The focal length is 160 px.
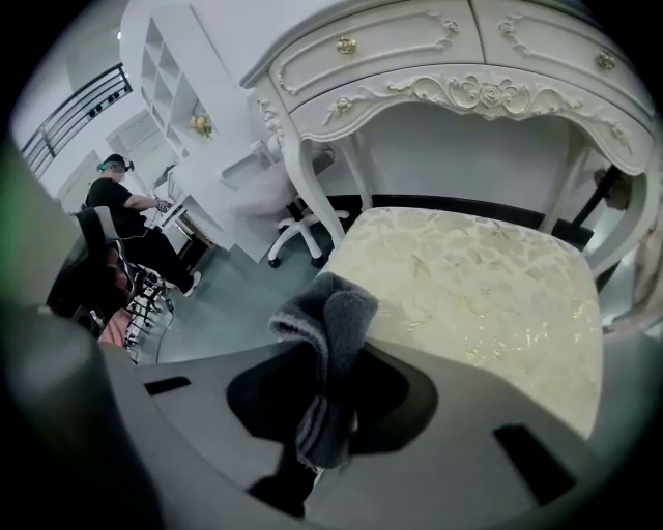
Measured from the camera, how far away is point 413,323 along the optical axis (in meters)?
0.110

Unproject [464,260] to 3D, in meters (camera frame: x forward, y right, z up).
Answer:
(0.122, 0.120, 0.000)

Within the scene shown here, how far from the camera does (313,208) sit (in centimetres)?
51.9

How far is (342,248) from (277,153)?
424mm

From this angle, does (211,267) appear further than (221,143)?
Yes

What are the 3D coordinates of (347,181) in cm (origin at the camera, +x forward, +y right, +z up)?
(86.0, 6.8, 46.7)

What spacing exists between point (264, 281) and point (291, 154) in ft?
2.408

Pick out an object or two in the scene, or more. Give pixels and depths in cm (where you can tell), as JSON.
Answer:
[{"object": "folded cloth", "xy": [332, 322], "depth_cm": 8.8}, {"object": "white ornate dressing table", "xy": [456, 74]}, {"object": "seat", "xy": [487, 301]}]

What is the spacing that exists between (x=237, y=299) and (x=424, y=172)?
4.156ft

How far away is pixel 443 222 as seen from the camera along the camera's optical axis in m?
0.158

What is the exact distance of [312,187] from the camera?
1.496 ft

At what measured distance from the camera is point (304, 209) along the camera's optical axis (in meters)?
0.877

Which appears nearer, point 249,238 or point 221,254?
point 249,238

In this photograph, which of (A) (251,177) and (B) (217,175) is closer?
(B) (217,175)

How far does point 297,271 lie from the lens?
0.839 metres

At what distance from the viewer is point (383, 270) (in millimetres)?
148

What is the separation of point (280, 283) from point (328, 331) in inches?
32.17

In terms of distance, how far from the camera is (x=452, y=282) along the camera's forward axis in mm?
116
